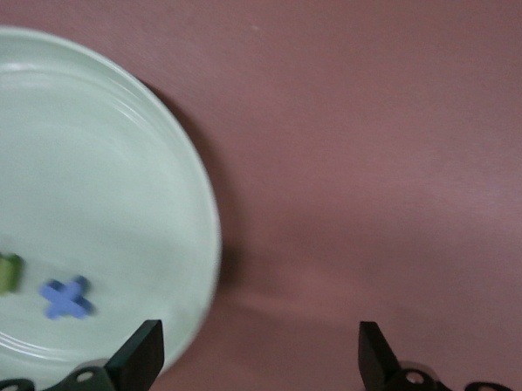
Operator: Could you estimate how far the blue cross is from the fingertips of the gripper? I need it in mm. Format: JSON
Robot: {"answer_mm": 119}
